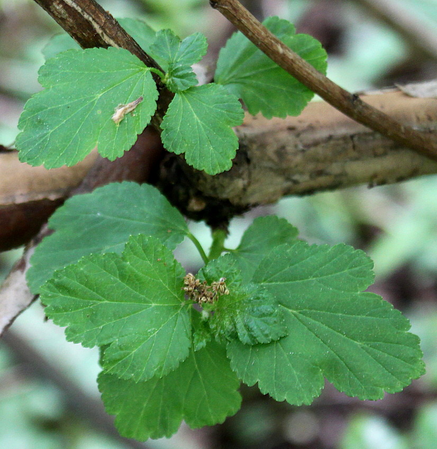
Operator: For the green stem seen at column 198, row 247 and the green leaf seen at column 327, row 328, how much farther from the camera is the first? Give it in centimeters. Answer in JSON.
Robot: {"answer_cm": 3}
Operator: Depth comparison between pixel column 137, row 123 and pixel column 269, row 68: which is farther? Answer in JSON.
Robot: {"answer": "pixel column 269, row 68"}
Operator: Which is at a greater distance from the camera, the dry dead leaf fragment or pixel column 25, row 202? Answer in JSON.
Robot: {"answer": "pixel column 25, row 202"}
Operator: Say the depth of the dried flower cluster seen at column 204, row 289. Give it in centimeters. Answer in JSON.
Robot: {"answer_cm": 20}
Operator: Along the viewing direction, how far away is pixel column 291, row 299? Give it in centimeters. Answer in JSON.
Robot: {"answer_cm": 20}
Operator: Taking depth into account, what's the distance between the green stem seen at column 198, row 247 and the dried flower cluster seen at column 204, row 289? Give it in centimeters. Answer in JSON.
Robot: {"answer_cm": 3}
